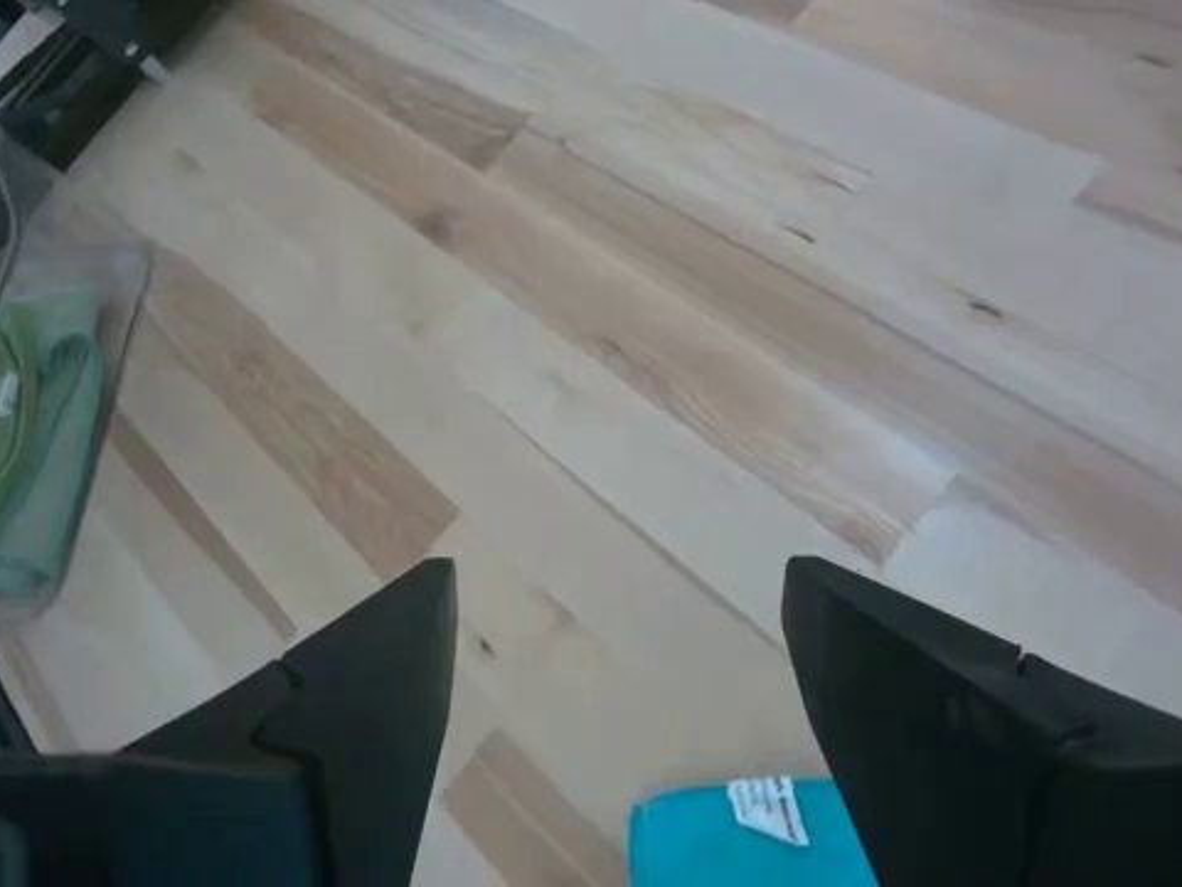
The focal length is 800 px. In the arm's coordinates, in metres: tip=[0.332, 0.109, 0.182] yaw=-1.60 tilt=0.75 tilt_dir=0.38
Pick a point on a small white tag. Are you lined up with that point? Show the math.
Small white tag: pixel (8, 390)
Where the gripper would land if it went straight down: (766, 663)
Offset right in the picture ≈ -0.357 m
Offset up in the picture ≈ 0.134 m
Picture right, in the arm's axes = (cos(yaw), sin(yaw)) = (cos(-1.60), sin(-1.60)) = (-0.029, -1.000)
Picture up, in the arm's axes = (-sin(yaw), cos(yaw)) = (1.000, -0.029)
Move = offset right · picture right + offset up · picture up = -0.357 · (-0.029, -1.000) + 0.134 · (1.000, -0.029) = (0.144, 0.353) m
Target = tip + move = (0.332, 0.109) + (0.144, 0.353) = (0.476, 0.462) m
Distance to move = √(0.144² + 0.353²) = 0.381 m
Lined up (within 0.02 m)? 0.381 ≥ 0.02, so no
